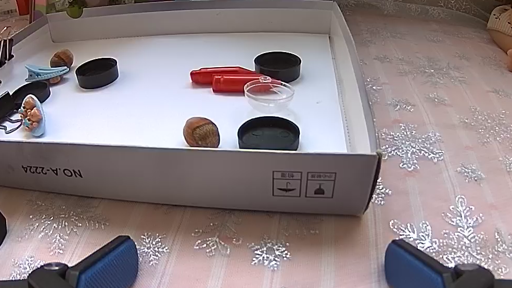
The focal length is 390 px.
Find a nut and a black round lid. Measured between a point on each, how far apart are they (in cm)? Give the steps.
Nut: pixel (200, 132), depth: about 19.7 cm
Black round lid: pixel (267, 132), depth: about 21.2 cm
Gap in the image plane: about 3.4 cm
Depth gap = 21.2 - 19.7 = 1.5 cm
Total distance = sqrt(gap in the image plane^2 + depth gap^2) = sqrt(3.4^2 + 1.5^2) = 3.7 cm
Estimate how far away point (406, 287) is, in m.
0.116
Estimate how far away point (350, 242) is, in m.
0.160
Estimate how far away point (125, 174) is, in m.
0.161
